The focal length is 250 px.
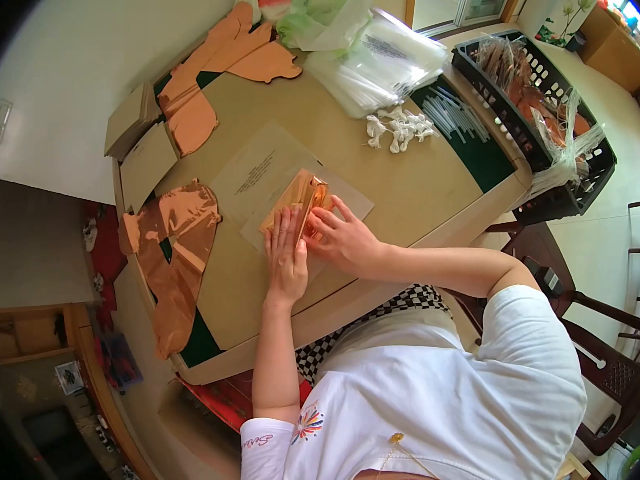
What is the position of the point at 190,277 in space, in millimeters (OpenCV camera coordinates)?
(-274, 78, 465)

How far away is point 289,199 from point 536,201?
1.914 ft

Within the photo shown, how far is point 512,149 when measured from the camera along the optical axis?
36.1 centimetres

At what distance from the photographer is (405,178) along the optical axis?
0.395 meters

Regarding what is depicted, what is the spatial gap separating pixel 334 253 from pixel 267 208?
15.9 cm

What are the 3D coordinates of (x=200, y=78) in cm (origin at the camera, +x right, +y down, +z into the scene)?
(-34.2, -44.7, 51.6)

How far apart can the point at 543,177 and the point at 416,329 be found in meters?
0.419

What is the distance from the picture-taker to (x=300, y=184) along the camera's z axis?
0.420 metres

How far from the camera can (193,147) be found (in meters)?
0.488

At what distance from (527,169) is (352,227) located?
0.388 meters

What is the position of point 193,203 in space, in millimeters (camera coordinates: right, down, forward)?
(-269, -77, 470)

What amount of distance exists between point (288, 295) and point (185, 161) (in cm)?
39.6

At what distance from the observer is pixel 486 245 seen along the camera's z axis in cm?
103.8

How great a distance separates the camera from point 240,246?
44.8 centimetres

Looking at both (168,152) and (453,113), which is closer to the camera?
(453,113)

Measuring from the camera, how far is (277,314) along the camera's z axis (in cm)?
36.6

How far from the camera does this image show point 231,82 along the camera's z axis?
0.483 metres

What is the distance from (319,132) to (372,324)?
397mm

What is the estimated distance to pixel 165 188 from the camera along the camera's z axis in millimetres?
496

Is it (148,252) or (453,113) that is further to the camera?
(148,252)
